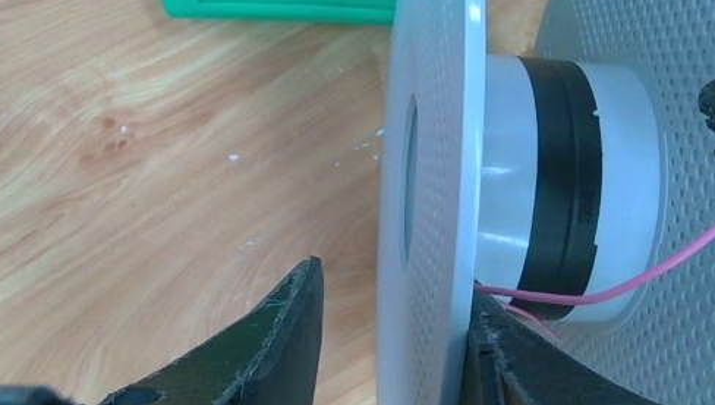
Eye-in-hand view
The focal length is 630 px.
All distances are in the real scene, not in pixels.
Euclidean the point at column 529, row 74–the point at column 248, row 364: 4.6 inches
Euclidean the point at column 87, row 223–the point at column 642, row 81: 9.4 inches
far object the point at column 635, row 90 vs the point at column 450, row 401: The point at column 635, row 90
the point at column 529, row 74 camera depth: 6.6 inches
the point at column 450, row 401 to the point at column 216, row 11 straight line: 8.2 inches
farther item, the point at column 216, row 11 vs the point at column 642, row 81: The point at column 216, row 11
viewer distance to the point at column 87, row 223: 11.4 inches
